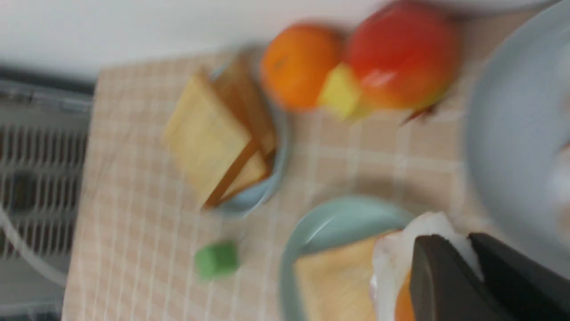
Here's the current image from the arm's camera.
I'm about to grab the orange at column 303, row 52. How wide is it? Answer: 2 inches
